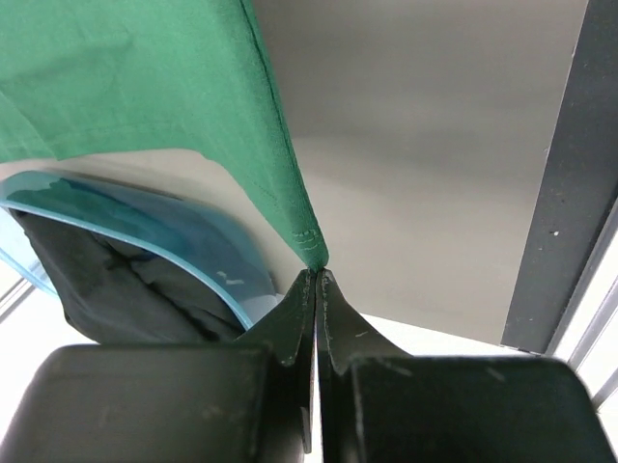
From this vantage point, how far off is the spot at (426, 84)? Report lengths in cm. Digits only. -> 18.0
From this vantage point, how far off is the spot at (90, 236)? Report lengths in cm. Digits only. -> 32.6
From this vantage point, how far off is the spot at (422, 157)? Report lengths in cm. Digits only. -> 21.3
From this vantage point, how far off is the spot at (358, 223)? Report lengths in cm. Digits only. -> 27.6
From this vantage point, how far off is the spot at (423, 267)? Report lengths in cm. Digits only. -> 28.5
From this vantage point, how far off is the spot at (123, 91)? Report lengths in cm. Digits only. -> 26.5
